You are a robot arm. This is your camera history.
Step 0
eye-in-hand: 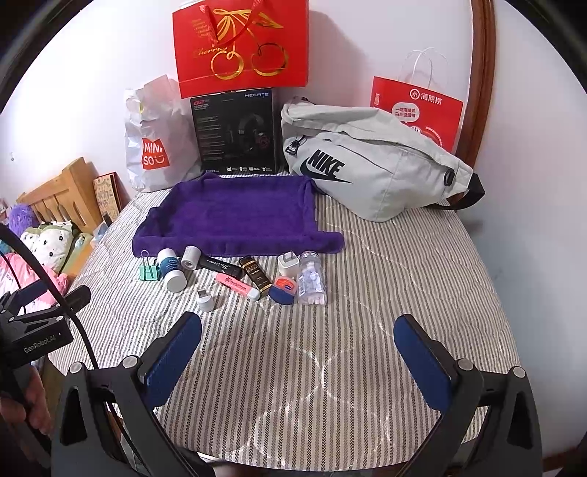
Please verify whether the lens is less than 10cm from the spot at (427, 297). no
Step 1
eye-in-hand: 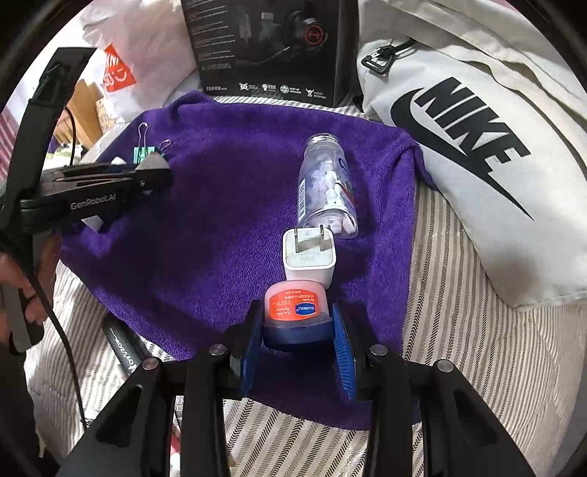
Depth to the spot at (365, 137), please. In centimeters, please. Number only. 16
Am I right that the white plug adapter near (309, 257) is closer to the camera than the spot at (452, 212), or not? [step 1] yes
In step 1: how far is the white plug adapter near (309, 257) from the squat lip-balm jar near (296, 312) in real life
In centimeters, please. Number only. 3
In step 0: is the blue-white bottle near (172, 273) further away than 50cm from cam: no
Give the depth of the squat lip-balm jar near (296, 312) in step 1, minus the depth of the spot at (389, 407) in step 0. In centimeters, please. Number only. -10
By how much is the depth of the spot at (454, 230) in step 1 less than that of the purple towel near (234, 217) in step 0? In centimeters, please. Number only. 28
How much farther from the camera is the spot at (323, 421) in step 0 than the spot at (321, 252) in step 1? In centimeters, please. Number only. 8
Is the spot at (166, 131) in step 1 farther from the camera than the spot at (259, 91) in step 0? no
